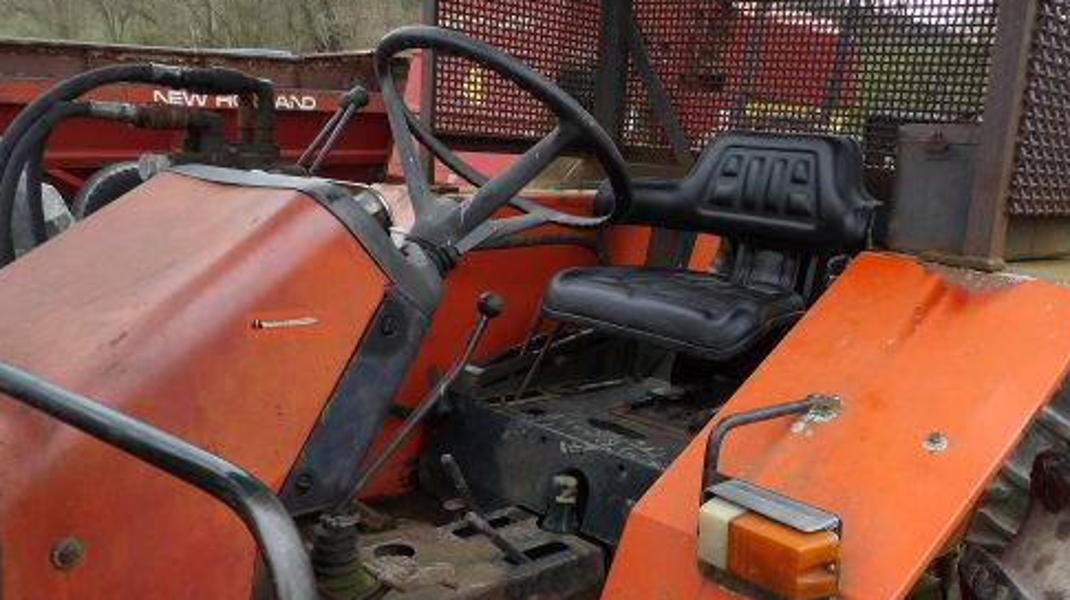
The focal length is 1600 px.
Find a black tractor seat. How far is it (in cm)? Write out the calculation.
Pixel: (760, 234)
Endpoints: (557, 323), (861, 168)
Apparent size = sqrt((861 - 557)^2 + (323 - 168)^2) = 341 px
Actual size: about 55.3 cm
Depth = focal length * actual size / apparent size = 1600 * 55.3 / 341 = 259.5 cm
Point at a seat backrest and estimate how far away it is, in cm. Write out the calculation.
Pixel: (764, 193)
Endpoints: (598, 195), (874, 199)
Apparent size = sqrt((874 - 598)^2 + (199 - 195)^2) = 276 px
Actual size: about 45.5 cm
Depth = focal length * actual size / apparent size = 1600 * 45.5 / 276 = 263.8 cm
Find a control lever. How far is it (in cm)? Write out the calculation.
Pixel: (435, 391)
Endpoints: (354, 499), (501, 298)
Apparent size = sqrt((501 - 354)^2 + (499 - 298)^2) = 249 px
Actual size: about 35.4 cm
Depth = focal length * actual size / apparent size = 1600 * 35.4 / 249 = 227.5 cm
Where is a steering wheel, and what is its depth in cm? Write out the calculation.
Pixel: (512, 177)
Endpoints: (376, 73), (605, 223)
Apparent size = sqrt((605 - 376)^2 + (223 - 73)^2) = 274 px
Actual size: about 35.8 cm
Depth = focal length * actual size / apparent size = 1600 * 35.8 / 274 = 209.1 cm
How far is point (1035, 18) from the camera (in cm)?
193.8
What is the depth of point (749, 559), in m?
1.747
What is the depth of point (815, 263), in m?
2.672
